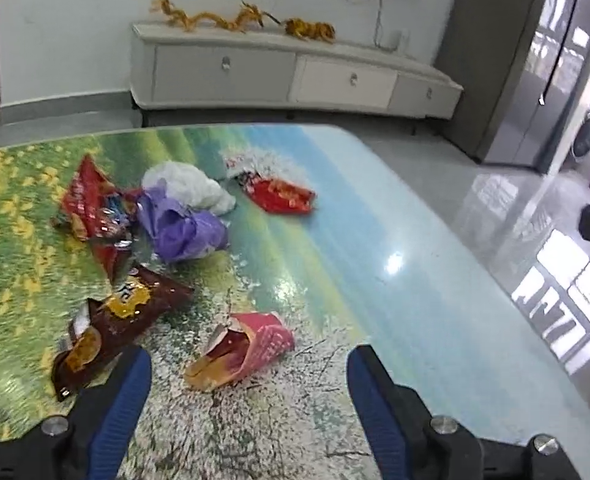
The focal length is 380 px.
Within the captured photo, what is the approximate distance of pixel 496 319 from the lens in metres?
0.323

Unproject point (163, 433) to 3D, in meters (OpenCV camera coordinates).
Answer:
(-0.071, 0.108, 0.180)

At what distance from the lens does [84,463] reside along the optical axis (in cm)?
5.9

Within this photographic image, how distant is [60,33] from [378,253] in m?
1.550

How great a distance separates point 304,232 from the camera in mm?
348

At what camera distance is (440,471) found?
6.4 cm

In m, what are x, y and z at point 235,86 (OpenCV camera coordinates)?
(-0.225, -0.618, 1.411)

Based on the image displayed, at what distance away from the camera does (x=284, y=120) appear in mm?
1756

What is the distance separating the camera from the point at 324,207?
1.273 feet

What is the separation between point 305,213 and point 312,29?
151.3cm

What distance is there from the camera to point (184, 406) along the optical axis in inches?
7.74

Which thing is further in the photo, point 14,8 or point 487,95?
point 487,95

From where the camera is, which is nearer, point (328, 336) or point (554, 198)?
point (328, 336)

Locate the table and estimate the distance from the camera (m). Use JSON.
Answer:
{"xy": [409, 330], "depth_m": 0.288}

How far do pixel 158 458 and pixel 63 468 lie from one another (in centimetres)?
13.5

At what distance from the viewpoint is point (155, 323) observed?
0.769ft

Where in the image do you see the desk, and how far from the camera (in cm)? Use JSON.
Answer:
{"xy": [378, 232], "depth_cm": 37.8}

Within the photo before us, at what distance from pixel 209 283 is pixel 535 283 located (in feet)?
4.845

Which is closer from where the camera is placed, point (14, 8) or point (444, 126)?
point (14, 8)
